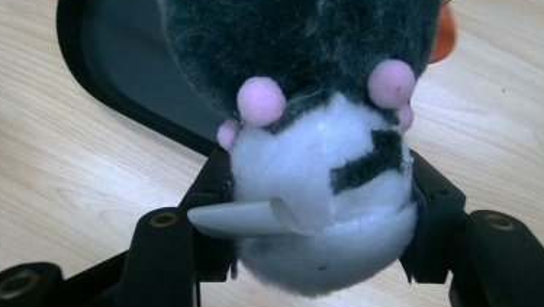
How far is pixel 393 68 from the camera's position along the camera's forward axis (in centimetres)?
6.1

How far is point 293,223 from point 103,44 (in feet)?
0.972

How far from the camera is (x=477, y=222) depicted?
0.067 metres

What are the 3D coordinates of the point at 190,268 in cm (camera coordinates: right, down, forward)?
(-1.5, 2.1, 5.7)

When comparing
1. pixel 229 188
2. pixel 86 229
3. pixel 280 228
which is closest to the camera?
pixel 280 228

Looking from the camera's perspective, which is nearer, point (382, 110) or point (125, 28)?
point (382, 110)

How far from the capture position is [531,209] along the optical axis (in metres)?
0.259

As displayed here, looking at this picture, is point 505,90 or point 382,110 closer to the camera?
point 382,110

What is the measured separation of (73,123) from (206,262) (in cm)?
27.7

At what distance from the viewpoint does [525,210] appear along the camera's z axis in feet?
0.852

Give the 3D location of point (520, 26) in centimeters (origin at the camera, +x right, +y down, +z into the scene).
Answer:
(21.4, -10.9, 26.1)

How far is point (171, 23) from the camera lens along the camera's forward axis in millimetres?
68

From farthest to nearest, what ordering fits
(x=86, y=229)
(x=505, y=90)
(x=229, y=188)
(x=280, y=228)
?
(x=86, y=229)
(x=505, y=90)
(x=229, y=188)
(x=280, y=228)

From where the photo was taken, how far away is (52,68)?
0.294m

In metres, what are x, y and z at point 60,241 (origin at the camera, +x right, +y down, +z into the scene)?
(-0.192, 0.080, 0.293)

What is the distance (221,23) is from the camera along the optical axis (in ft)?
0.206

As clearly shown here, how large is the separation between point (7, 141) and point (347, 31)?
350 mm

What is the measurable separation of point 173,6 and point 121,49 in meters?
0.256

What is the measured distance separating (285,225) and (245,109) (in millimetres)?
24

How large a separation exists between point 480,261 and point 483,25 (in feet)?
0.924

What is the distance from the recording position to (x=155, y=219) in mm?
73

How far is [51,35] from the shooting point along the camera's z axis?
294 millimetres

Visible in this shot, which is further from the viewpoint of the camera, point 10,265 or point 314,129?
point 10,265
